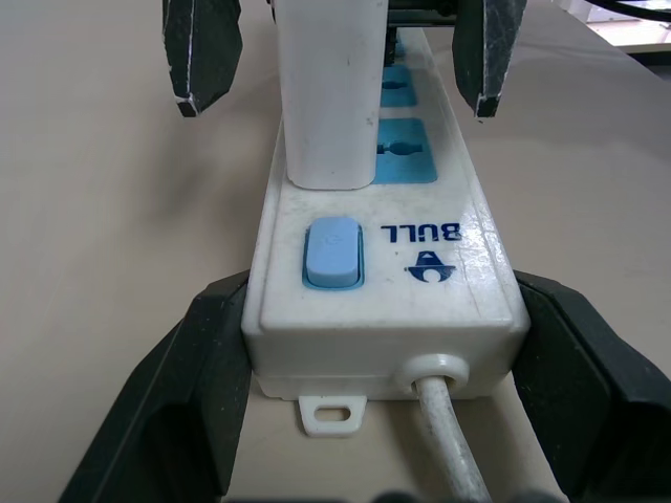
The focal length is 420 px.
| viewer distance to the charger seen at (326,94) | 4 inches |
| point (66,312) observed depth | 5 inches |
| point (480,232)-point (262,137) closer to camera | point (480,232) |
| depth reading for point (439,386) | 3 inches |
| farther one between point (338,306) and point (395,165) | point (395,165) |
| camera depth of point (34,289) | 5 inches |
